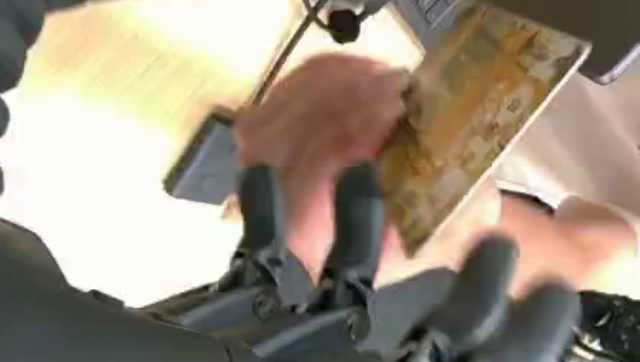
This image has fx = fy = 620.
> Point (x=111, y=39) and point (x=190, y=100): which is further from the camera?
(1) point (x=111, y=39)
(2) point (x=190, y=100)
2
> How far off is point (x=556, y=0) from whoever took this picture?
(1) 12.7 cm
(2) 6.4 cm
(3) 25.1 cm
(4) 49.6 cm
3
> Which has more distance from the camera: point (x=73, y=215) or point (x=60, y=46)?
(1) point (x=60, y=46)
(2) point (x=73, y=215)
2
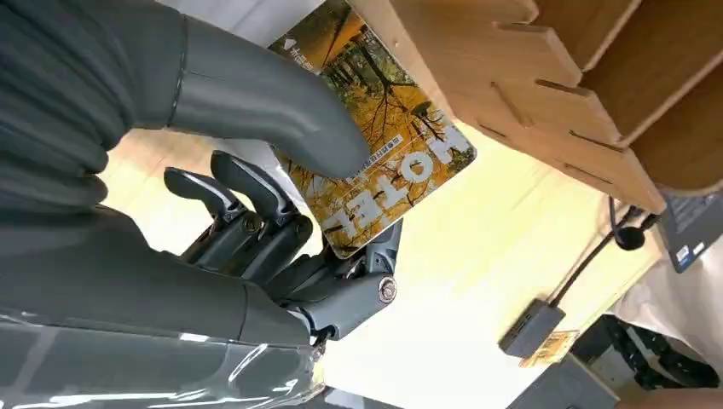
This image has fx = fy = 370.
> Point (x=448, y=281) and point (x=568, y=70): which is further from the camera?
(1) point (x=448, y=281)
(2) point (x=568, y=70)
1
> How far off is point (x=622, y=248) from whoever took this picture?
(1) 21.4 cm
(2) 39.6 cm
2
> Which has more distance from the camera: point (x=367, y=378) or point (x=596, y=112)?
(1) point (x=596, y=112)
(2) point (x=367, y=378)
2
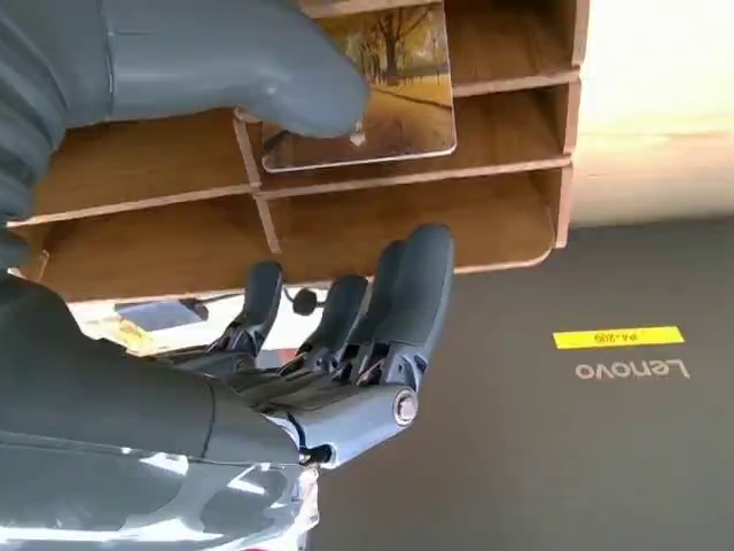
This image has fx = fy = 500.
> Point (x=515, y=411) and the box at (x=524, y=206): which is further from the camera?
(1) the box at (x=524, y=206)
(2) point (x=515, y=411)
2
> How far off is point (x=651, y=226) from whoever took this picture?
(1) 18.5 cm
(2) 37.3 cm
2
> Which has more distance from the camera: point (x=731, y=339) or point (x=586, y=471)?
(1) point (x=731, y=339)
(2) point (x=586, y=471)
1
